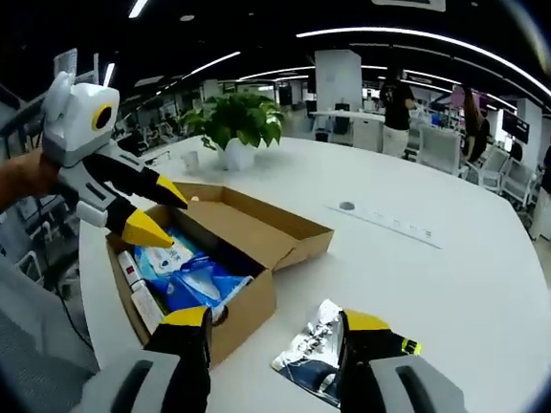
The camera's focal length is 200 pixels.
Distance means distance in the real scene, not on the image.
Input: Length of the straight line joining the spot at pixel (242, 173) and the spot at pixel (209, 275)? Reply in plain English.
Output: The Euclidean distance from the spot at pixel (242, 173) to the spot at pixel (209, 275) measures 53.3 cm.
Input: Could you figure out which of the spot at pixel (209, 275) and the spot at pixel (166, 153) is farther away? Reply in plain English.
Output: Comparing how far the spot at pixel (209, 275) and the spot at pixel (166, 153) are from the camera, the farther is the spot at pixel (166, 153).
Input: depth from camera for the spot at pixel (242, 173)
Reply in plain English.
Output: The distance between the camera and the spot at pixel (242, 173) comes out to 71.3 cm.
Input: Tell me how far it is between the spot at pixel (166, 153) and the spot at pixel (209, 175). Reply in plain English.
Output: The straight-line distance between the spot at pixel (166, 153) and the spot at pixel (209, 175) is 57.7 cm.
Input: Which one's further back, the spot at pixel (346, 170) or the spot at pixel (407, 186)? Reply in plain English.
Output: Between the spot at pixel (407, 186) and the spot at pixel (346, 170), the one that lies farther from the camera is the spot at pixel (346, 170).
